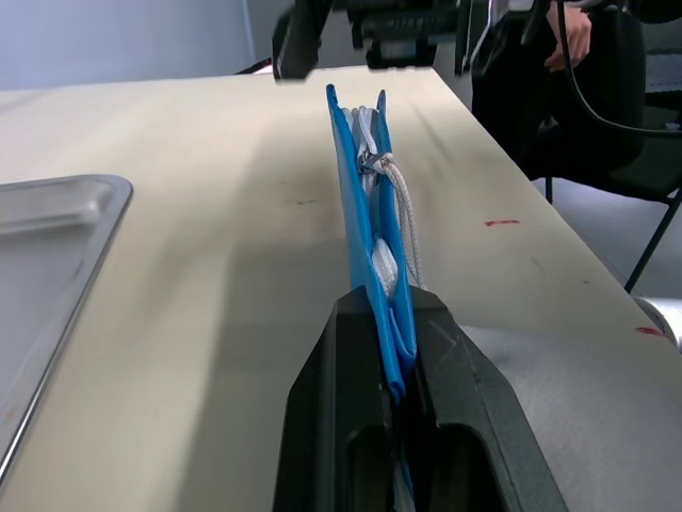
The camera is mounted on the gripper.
Input: Does the spot at pixel (108, 171) appear closer to the camera than the spot at pixel (18, 436) in this picture?
A. No
B. Yes
Output: A. No
Input: Does the spot at pixel (455, 280) appear closer to the camera than the spot at pixel (163, 223) in this picture?
A. Yes
B. No
Output: A. Yes
Input: Does the spot at pixel (54, 401) appear closer to the camera than the spot at pixel (500, 260) in this picture?
A. Yes
B. No
Output: A. Yes
Input: I'd like the distance from the camera to the spot at pixel (384, 121).
A. 125mm
B. 437mm
C. 288mm
D. 189mm
Output: A. 125mm
Input: Give the 3D distance separating the spot at pixel (500, 260) and the spot at pixel (455, 280).
A. 30mm
B. 16mm
Output: A. 30mm
Input: Calculate the distance from the spot at pixel (163, 223) to the spot at pixel (54, 401).
A. 426mm
B. 244mm
C. 139mm
Output: C. 139mm
